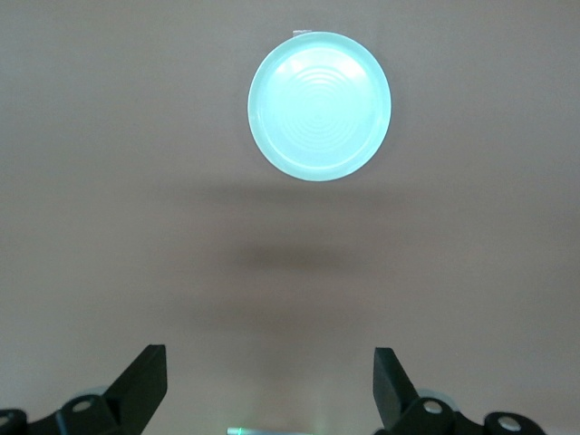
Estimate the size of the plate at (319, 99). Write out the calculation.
Real size ≈ 18.6 cm
Edge pixels: (319, 32), (319, 180)
Apparent size = 180 − 32 = 148 px
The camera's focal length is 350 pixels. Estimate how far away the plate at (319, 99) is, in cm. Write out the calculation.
Distance = focal length × real size ÷ apparent size = 350 × 18.6 ÷ 148 = 44.0 cm
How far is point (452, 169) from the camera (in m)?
0.480
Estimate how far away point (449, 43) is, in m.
0.436
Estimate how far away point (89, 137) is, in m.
0.485
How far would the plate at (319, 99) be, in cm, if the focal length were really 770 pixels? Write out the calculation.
Distance = focal length × real size ÷ apparent size = 770 × 18.6 ÷ 148 = 96.8 cm
